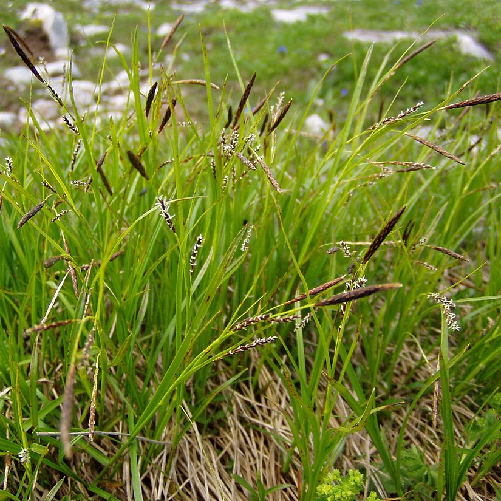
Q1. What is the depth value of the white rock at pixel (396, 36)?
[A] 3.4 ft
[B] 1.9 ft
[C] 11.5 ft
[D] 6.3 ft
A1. D

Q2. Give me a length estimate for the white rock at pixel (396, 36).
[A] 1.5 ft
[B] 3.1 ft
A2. A

